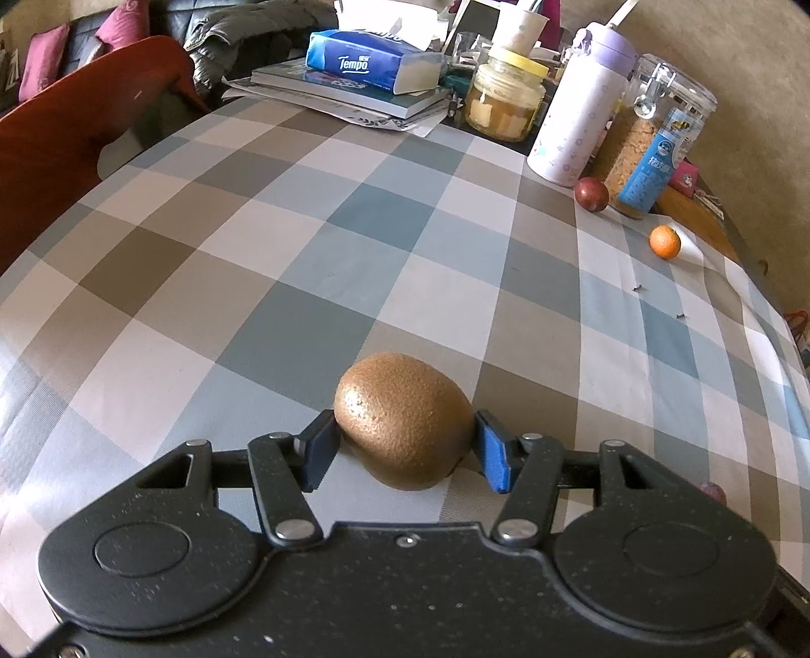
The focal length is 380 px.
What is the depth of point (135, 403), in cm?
15.0
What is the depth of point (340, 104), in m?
0.393
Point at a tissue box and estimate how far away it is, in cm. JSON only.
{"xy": [380, 60], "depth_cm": 37.7}
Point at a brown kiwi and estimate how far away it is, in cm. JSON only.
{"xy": [406, 421], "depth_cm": 12.6}
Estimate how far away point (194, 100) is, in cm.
38.3
